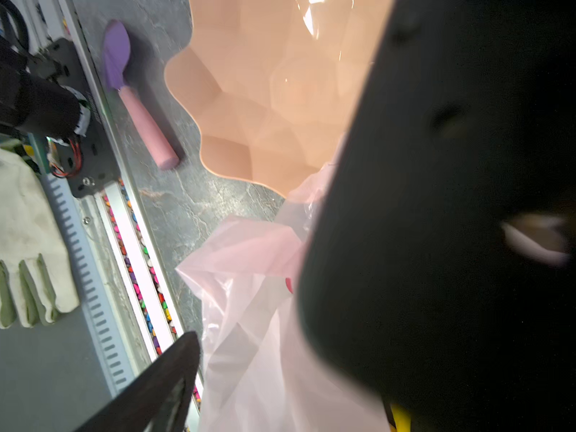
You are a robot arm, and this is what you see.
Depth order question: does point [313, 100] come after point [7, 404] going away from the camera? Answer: nope
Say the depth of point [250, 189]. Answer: Estimated at 11.5in.
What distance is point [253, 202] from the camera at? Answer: I'd estimate 11.5in.
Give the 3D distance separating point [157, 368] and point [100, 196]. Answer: Roughly 13.5in in a straight line.
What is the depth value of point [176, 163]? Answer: Point [176, 163] sits about 11.9in away.
